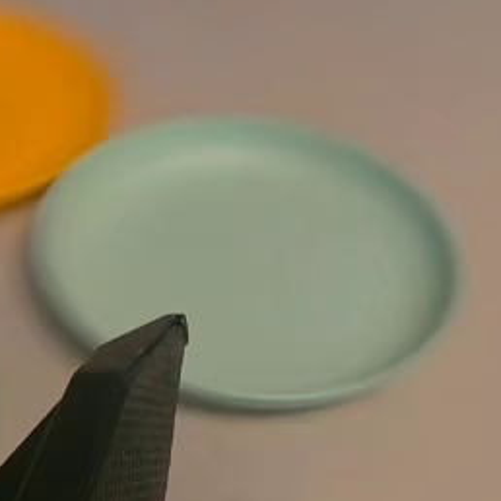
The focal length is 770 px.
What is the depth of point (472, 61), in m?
0.54
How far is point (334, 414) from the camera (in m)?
0.31
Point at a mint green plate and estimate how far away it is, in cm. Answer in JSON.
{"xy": [307, 265], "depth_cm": 37.0}
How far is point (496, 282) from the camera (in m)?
0.39
